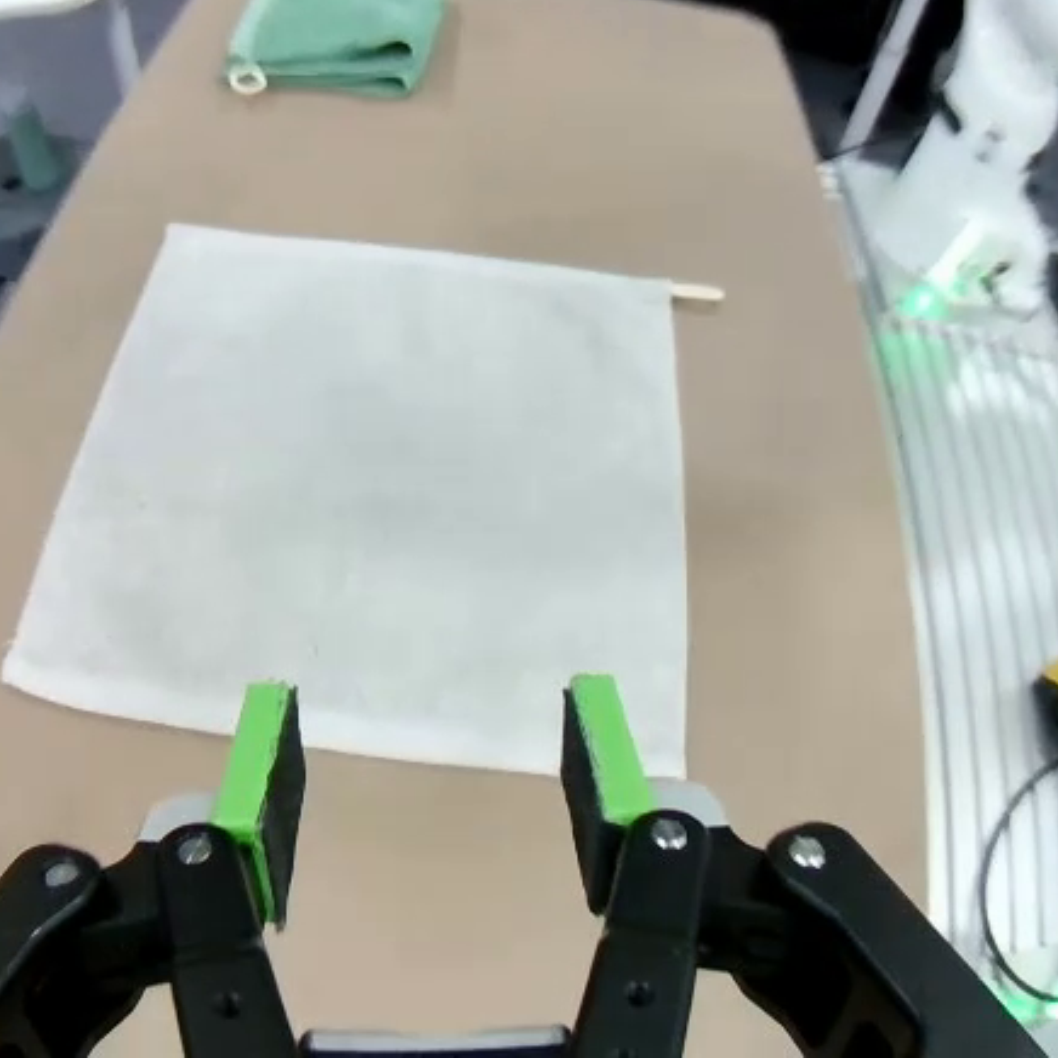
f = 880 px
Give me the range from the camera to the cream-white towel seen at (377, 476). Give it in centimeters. 49.6
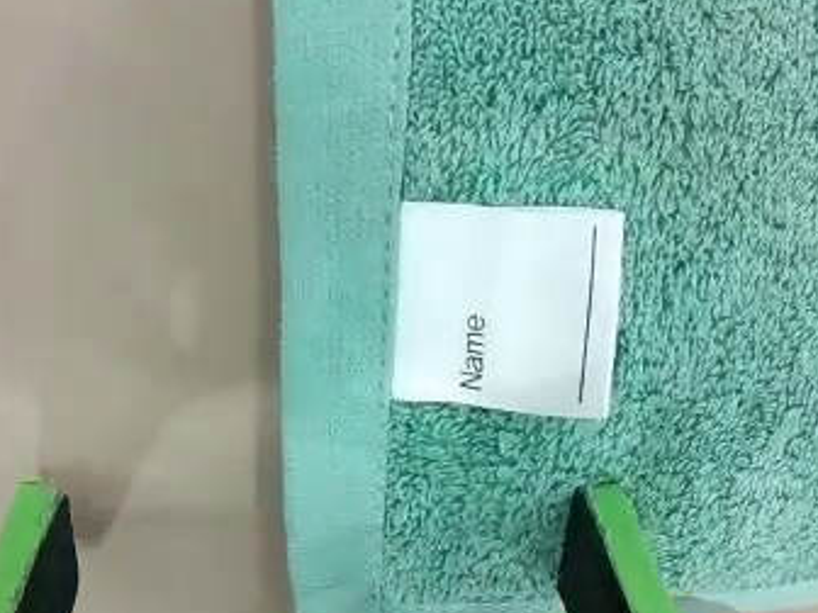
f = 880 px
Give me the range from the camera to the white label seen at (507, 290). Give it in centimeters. 12.6
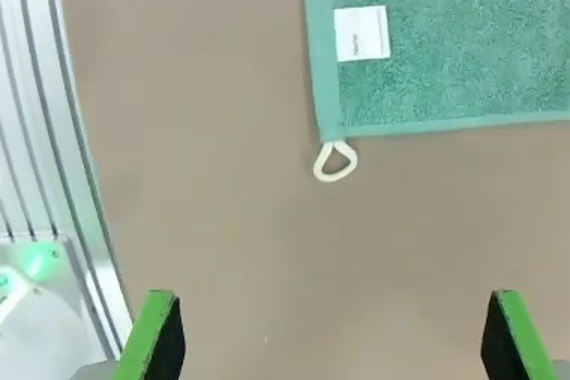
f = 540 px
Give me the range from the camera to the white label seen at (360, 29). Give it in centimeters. 32.0
